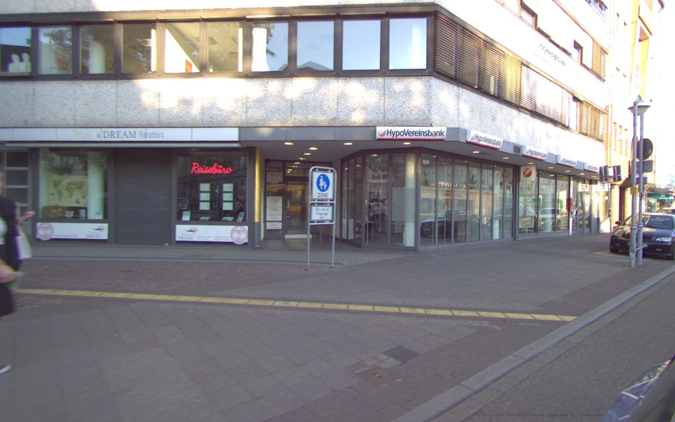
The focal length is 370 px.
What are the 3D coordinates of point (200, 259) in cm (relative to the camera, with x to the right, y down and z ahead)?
(-334, 113, 903)

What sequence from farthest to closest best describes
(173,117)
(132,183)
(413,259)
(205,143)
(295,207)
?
(295,207), (132,183), (173,117), (205,143), (413,259)

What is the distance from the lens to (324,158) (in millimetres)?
14499

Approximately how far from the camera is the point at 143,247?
1121cm

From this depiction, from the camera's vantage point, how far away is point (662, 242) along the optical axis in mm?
11526

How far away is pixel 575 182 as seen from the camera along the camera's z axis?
1939 centimetres

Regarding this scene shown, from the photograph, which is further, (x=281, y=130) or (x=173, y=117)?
(x=173, y=117)

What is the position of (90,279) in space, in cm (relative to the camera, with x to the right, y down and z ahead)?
(-444, 118, 667)

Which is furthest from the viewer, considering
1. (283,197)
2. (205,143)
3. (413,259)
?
(283,197)

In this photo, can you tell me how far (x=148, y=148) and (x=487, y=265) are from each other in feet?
34.0

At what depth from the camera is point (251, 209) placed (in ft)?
37.3

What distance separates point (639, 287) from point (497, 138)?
5.03m

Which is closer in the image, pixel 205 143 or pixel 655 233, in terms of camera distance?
pixel 205 143

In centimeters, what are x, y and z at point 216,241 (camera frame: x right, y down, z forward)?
(-372, 91, 1145)

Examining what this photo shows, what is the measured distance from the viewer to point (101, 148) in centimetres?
1169

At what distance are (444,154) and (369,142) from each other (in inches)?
107

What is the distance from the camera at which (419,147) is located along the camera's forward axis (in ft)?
36.2

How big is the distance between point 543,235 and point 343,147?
424 inches

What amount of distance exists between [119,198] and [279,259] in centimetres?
627

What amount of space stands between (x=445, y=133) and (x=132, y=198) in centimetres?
965

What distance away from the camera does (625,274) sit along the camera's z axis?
8.40 m

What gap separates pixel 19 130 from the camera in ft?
35.0

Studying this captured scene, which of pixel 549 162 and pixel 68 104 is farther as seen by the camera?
pixel 549 162
